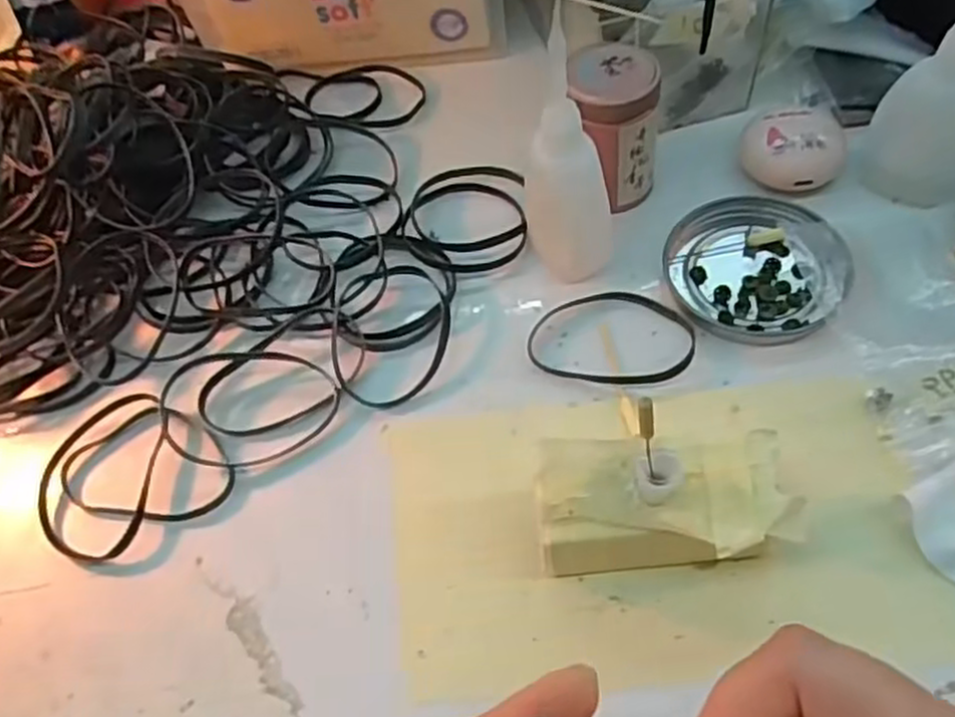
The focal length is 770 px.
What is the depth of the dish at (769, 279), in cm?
34.0
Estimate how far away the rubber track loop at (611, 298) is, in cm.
33.0
